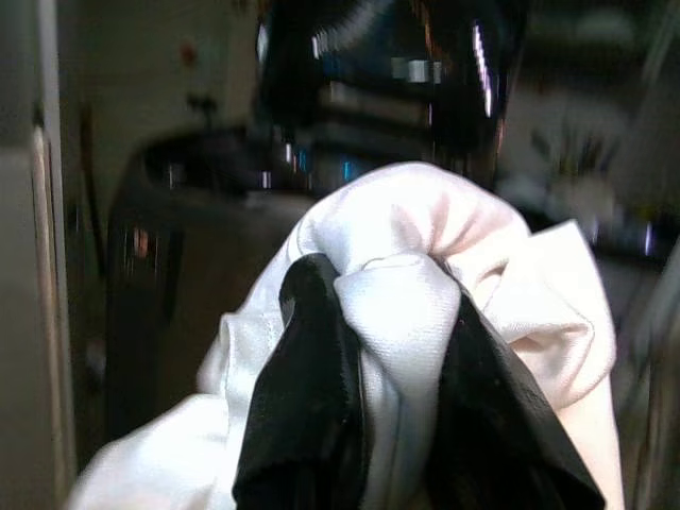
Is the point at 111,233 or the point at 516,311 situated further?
the point at 111,233

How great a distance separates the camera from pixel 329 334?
2.38 inches

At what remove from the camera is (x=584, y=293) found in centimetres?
10.0

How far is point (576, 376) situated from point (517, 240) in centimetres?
3.4

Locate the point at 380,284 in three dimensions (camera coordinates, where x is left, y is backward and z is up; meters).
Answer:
(-0.006, -0.066, -0.005)

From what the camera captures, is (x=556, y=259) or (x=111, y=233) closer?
(x=556, y=259)

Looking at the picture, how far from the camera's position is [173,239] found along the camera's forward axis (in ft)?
1.486

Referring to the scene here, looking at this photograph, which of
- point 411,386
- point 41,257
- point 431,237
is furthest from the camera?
point 41,257

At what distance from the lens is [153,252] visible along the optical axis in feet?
1.516

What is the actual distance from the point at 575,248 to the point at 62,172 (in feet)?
1.623

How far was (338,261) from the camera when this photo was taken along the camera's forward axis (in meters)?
0.081

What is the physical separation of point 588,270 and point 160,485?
0.363 feet

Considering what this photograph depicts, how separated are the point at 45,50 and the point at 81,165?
11.5 cm

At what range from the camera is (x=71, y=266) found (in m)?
0.488

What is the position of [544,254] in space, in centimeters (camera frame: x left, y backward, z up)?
(-5.1, -10.6, -0.1)

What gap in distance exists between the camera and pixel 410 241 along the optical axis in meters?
0.080

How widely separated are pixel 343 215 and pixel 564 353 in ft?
0.177

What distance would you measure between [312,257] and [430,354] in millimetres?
35

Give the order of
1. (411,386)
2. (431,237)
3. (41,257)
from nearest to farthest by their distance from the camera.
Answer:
(411,386), (431,237), (41,257)

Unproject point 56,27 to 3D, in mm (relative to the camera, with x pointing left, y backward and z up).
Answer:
(269, -405, 211)

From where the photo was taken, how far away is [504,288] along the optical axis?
3.73 inches

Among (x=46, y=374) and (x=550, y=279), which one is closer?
(x=550, y=279)

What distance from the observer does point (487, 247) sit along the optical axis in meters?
0.101
